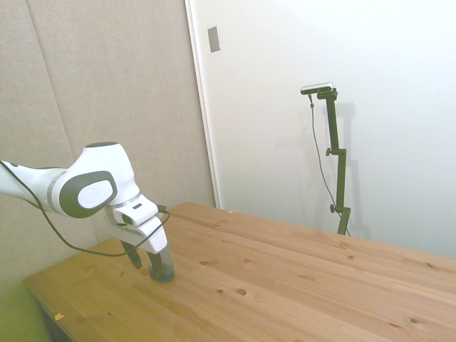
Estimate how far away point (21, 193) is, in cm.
55.1
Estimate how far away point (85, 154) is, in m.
0.572
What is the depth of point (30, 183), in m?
0.561
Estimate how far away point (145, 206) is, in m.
0.620
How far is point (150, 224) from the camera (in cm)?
61.1
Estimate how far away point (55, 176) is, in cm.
55.3
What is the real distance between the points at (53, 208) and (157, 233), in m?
0.208
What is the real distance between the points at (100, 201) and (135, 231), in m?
0.128
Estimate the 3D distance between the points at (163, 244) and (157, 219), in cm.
6.0
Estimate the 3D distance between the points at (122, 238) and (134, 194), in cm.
14.5
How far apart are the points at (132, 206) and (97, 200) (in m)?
0.088
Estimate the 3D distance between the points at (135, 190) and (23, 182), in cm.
21.1
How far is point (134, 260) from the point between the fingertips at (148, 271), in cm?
4.9
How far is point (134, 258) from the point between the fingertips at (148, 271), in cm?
5.1
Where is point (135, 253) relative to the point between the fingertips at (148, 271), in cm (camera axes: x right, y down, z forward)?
-3.8, -4.2, 1.4
